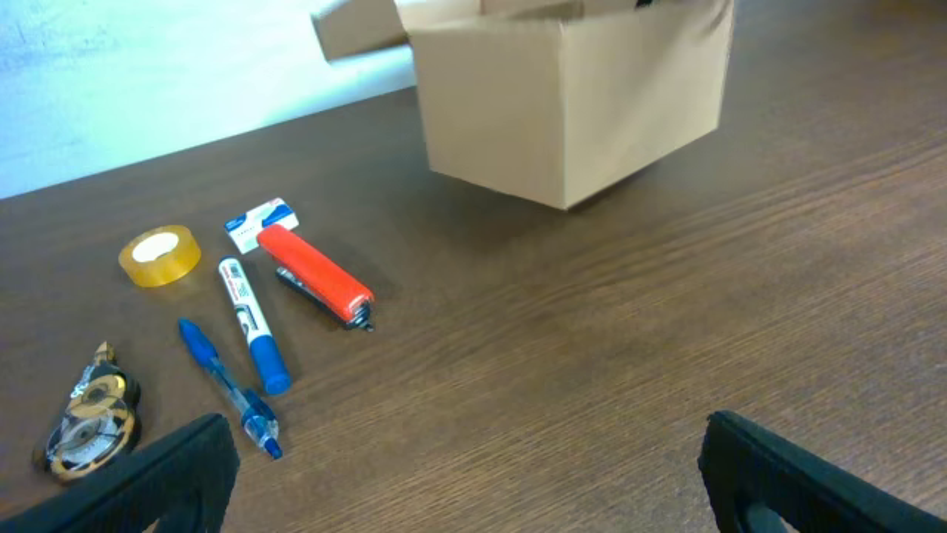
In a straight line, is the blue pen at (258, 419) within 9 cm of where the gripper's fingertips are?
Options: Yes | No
No

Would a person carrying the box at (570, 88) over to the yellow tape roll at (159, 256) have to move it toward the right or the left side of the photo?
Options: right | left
left

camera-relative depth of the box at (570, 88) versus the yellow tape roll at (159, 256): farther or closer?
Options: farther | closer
closer

